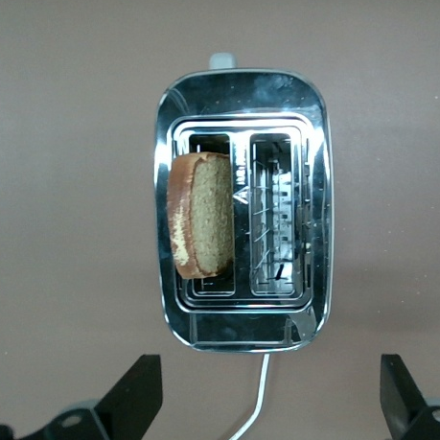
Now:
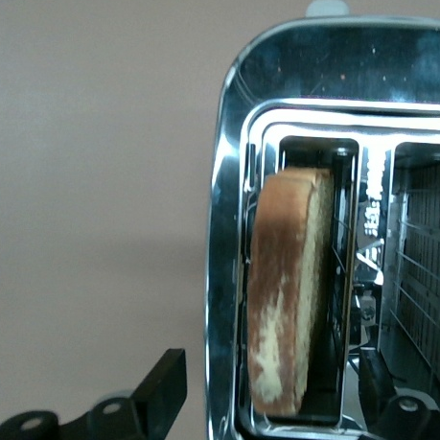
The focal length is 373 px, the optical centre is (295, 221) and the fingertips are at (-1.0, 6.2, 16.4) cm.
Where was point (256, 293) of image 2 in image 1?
[170, 209]
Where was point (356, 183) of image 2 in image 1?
[230, 158]
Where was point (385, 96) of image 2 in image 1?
[240, 110]
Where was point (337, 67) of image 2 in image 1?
[214, 97]
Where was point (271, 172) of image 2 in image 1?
[184, 154]
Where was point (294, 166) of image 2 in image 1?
[201, 151]
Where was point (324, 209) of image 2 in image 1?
[223, 176]
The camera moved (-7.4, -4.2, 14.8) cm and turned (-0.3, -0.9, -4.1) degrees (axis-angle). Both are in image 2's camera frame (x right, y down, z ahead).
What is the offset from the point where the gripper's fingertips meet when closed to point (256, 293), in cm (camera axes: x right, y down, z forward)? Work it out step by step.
Match in image 1: (170, 209)
Lens distortion: small
With the camera's turn undone = (170, 209) rotated by (0.3, 0.9, 4.1) degrees = (178, 198)
Parallax in y = 198 - 293 = -95 px
Pixels from centre = 198 - 221 = -23 px
Depth = (focal length * move down - pixels from centre * move ahead) / parallax = (373 * (-4.2) - (-23) * 14.8) / (-95) = (-1566.6 - (-340.4)) / (-95) = -1226.2 / (-95) = 12.9 cm
Right of the camera = (x - centre x) * depth / focal length = (256 - 295) * 12.9 / 373 = -1.3 cm
Down from the camera = (y - centre y) * depth / focal length = (293 - 221) * 12.9 / 373 = 2.5 cm
Offset = (right, down, depth) - fingertips = (-1.3, 2.5, 12.9) - (-1.0, 6.2, 16.4) = (-0.3, -3.7, -3.5) cm
Is that point where the fingertips would close? no
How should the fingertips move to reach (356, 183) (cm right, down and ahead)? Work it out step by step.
Match in image 1: (230, 158)
Lens distortion: small
With the camera's turn undone = (230, 158) rotated by (0.3, 0.9, 4.1) degrees = (241, 152)
Parallax in x = 241 - 356 = -115 px
Pixels from centre = 241 - 295 = -54 px
Depth = (focal length * move right - pixels from centre * move ahead) / parallax = (373 * (-7.4) - (-54) * 14.8) / (-115) = (-2760.2 - (-799.2)) / (-115) = -1961 / (-115) = 17.1 cm
Right of the camera = (x - centre x) * depth / focal length = (356 - 295) * 17.1 / 373 = 2.8 cm
Down from the camera = (y - centre y) * depth / focal length = (183 - 221) * 17.1 / 373 = -1.7 cm
Offset = (right, down, depth) - fingertips = (2.8, -1.7, 17.1) - (-1.0, 6.2, 16.4) = (3.8, -7.9, 0.7) cm
Is that point where the fingertips would close? no
